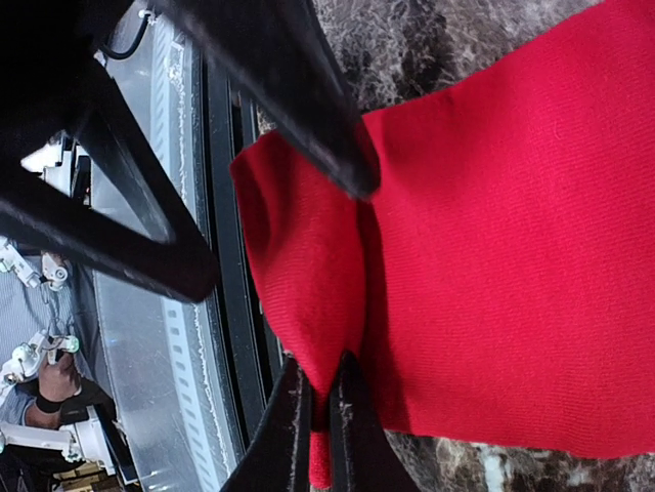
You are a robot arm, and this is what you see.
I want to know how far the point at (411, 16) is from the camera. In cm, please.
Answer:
7.6cm.
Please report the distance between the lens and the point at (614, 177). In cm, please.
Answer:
Somewhere near 4.1cm.
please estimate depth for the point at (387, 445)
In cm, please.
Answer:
Estimated at 4.7cm.
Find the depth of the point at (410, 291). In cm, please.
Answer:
7.3cm, roughly.
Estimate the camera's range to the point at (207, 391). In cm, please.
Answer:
Approximately 16.9cm.
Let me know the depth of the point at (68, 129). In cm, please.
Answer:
Estimated at 7.9cm.
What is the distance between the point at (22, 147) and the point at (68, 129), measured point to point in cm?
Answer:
Roughly 1.8cm.
